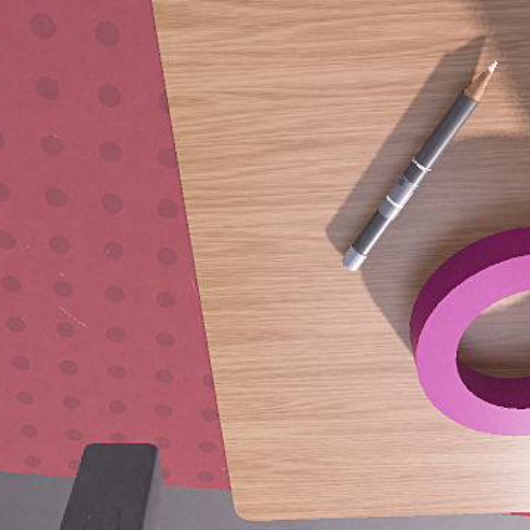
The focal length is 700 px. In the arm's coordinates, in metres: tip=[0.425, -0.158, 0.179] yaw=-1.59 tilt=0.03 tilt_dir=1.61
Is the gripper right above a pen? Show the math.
Pen: at (417, 170)
Going straight down, the gripper lands at: (376, 53)
Error right in the picture ≈ 0.021 m
Error up in the picture ≈ -0.049 m
Picture right, in the arm's axes = (cos(yaw), sin(yaw)) = (cos(-1.59), sin(-1.59)) = (-0.019, -1.000)
Picture up, in the arm's axes = (-sin(yaw), cos(yaw)) = (1.000, -0.019)
Move = error right × picture right + error up × picture up = 0.021 × (-0.019, -1.000) + (-0.049) × (1.000, -0.019) = (-0.049, -0.020) m
Goal = tip + move = (0.425, -0.158) + (-0.049, -0.020) = (0.376, -0.178) m
Length of the move = √((-0.049)² + (-0.020)²) = 0.053 m
Lined up (within 0.02 m)? 0.053 ≥ 0.02, so no
